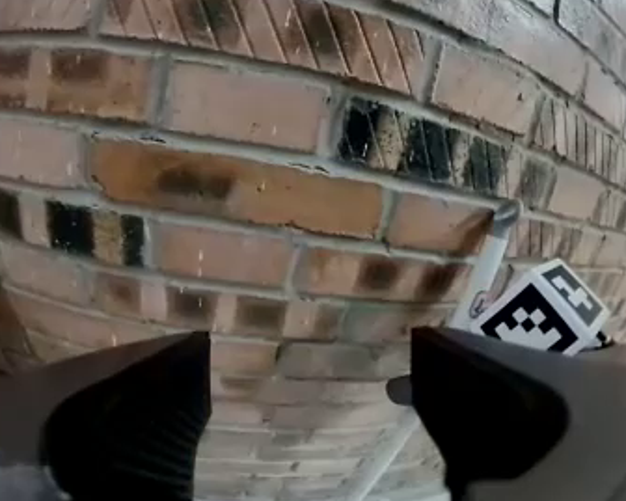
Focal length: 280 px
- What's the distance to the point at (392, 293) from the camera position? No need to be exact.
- 27cm
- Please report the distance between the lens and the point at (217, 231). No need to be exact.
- 21cm
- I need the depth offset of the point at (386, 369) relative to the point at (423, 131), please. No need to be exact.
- 14cm
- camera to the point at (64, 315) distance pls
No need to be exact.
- 24cm
